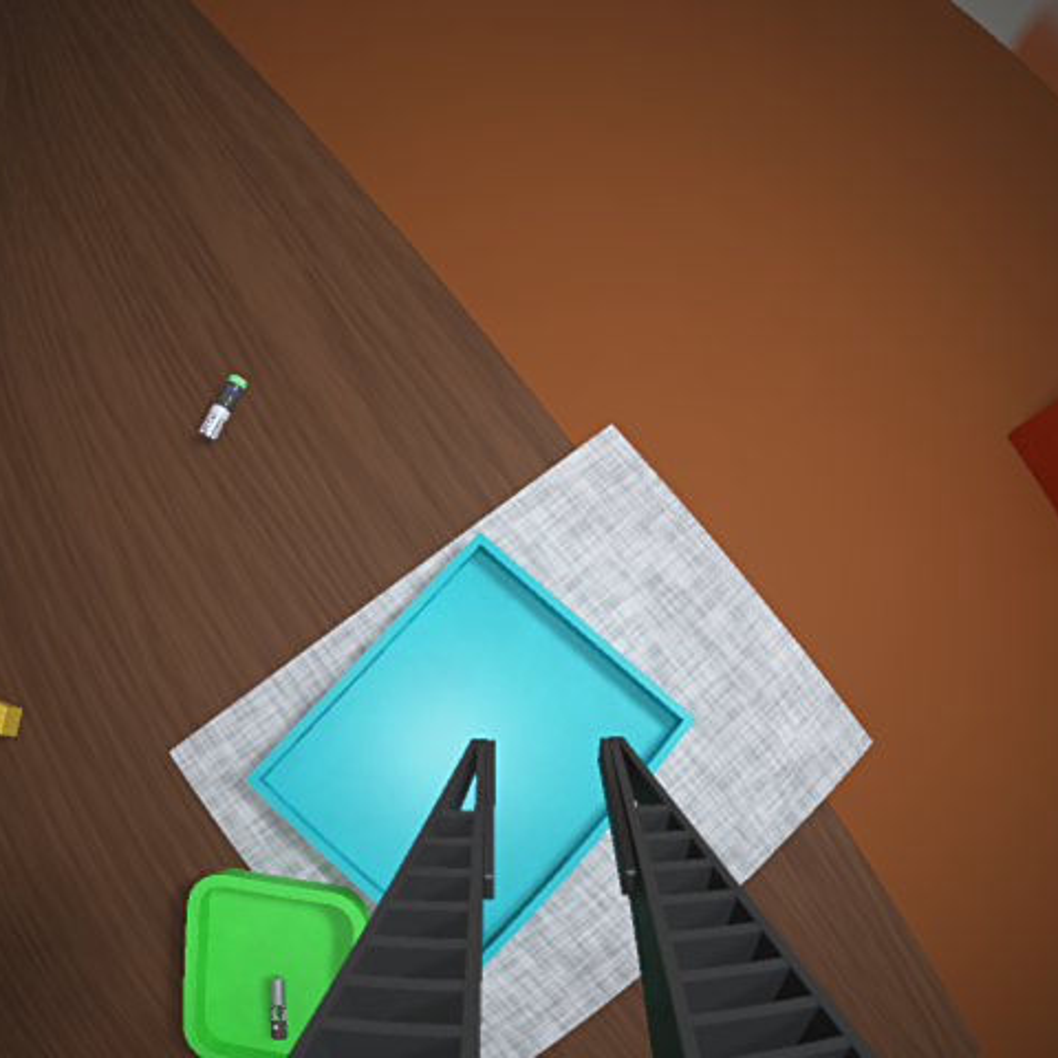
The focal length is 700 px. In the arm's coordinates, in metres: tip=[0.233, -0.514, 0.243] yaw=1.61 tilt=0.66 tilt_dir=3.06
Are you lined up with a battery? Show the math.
Battery: at (278, 1006)
Spot straight below the gripper: (473, 746)
Gap right in the picture ≈ -0.121 m
Gap up in the picture ≈ -0.173 m
Picture right, in the arm's axes = (cos(yaw), sin(yaw)) = (cos(1.61), sin(1.61)) = (-0.039, 0.999)
Picture up, in the arm's axes = (-sin(yaw), cos(yaw)) = (-0.999, -0.039)
Move = gap right · picture right + gap up · picture up = -0.121 · (-0.039, 0.999) + (-0.173) · (-0.999, -0.039) = (0.178, -0.114) m
Goal = tip + move = (0.233, -0.514) + (0.178, -0.114) = (0.411, -0.628) m
Distance to move = √(0.178² + (-0.114)²) = 0.211 m
Lined up (within 0.02 m)? 0.211 ≥ 0.02, so no
